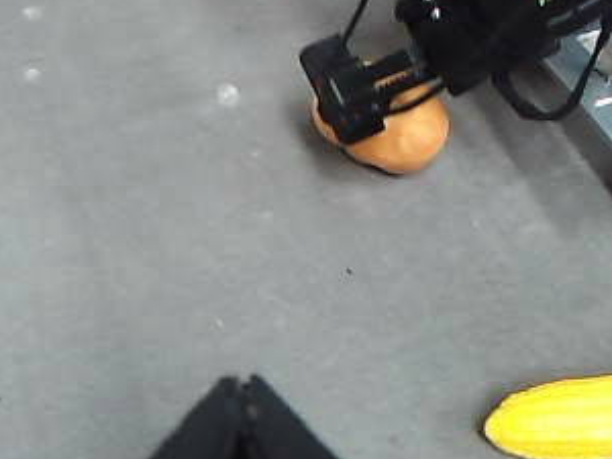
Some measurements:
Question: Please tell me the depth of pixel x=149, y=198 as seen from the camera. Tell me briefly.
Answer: About 598 millimeters from the camera.

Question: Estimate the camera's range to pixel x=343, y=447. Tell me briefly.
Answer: 493 millimeters.

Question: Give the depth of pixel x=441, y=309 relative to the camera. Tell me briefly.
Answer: Roughly 544 millimeters from the viewpoint.

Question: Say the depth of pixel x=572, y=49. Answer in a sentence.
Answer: I'd estimate 617 millimeters.

